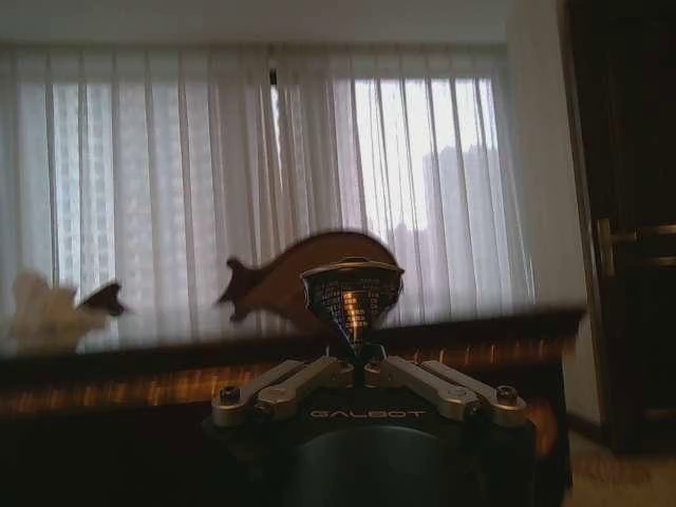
[request] I'd like the distance from the camera to the point at (529, 157). [m]
[reply] The camera depth at the point at (529, 157) is 2.19 meters.
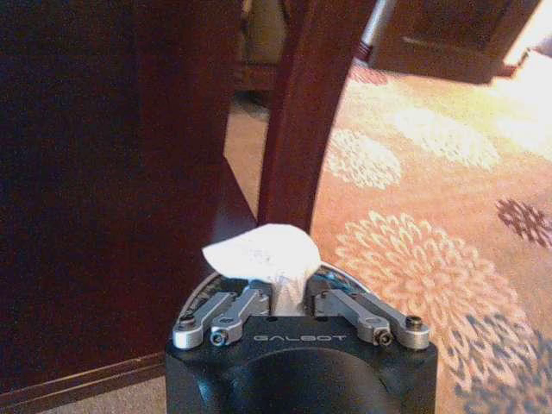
[request] I'd like the distance from the camera to the table leg at (298, 112). [m]
[reply] The camera depth at the table leg at (298, 112) is 0.34 meters.
